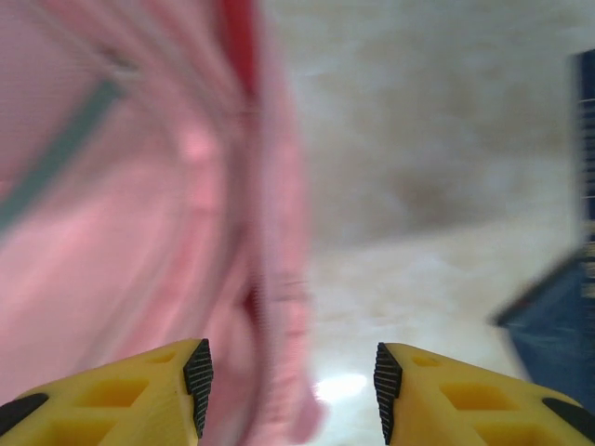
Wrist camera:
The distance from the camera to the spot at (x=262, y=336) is 21.8 centimeters.
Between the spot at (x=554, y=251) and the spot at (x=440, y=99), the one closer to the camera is the spot at (x=440, y=99).
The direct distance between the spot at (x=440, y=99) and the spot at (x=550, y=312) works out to 20.7 centimeters.
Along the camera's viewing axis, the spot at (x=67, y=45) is 17.4 centimeters out.
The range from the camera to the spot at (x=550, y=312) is 31.0 centimeters.
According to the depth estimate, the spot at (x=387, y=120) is 24.5 centimeters from the camera.
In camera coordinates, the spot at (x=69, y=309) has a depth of 18.1 centimeters.
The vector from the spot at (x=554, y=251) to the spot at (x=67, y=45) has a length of 38.7 centimeters.
